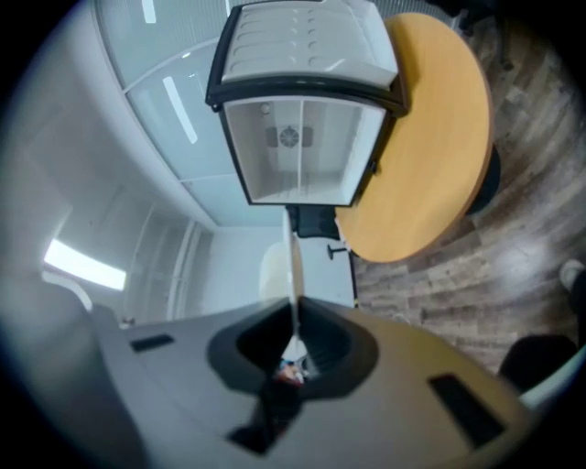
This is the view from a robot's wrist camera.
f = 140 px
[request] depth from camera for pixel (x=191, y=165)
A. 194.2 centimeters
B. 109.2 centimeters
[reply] B
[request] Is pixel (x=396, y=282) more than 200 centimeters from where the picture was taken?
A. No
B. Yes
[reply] A
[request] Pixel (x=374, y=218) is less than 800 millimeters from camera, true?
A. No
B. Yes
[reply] B
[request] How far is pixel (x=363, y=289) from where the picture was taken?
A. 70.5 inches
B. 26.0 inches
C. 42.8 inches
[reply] A
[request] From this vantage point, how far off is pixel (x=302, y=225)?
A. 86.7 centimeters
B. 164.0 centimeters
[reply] B
